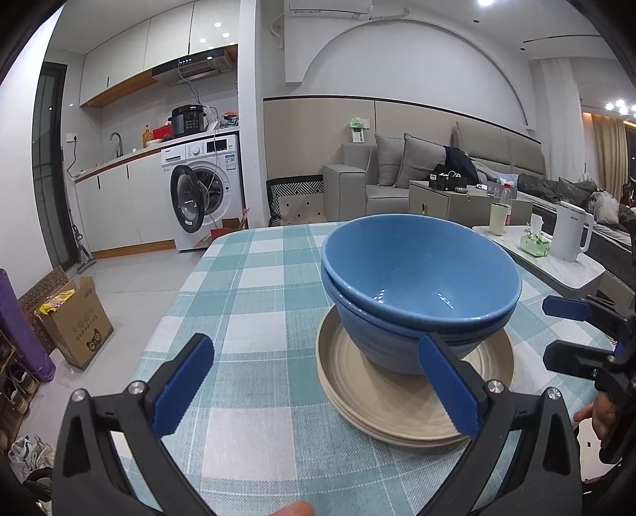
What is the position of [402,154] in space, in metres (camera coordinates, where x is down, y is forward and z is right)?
(-0.905, 1.788, 0.719)

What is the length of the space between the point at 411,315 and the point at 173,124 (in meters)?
2.043

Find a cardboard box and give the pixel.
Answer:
(71, 322)

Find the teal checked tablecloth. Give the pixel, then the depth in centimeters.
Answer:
(254, 286), 38.7 centimeters

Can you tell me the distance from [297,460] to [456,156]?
2131 mm

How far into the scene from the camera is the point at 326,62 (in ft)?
5.616

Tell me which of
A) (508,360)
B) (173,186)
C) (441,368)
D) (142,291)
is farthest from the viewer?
(173,186)

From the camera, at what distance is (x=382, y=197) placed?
1.542m

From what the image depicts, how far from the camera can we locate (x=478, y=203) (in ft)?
3.157

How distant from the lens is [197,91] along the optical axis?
66.42 inches

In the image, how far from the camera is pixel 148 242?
69.66 inches

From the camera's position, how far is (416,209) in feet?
4.225

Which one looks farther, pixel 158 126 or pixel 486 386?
pixel 158 126

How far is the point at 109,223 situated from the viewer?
1.634 meters

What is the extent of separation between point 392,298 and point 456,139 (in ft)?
8.578

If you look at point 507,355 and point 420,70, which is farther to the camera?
point 420,70

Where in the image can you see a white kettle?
(568, 234)

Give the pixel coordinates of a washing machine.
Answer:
(202, 198)

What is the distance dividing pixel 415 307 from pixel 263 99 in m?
2.214

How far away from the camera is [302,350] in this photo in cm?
25.9

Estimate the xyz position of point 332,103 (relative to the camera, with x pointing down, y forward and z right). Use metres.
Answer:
(-1.472, 1.874, 0.153)
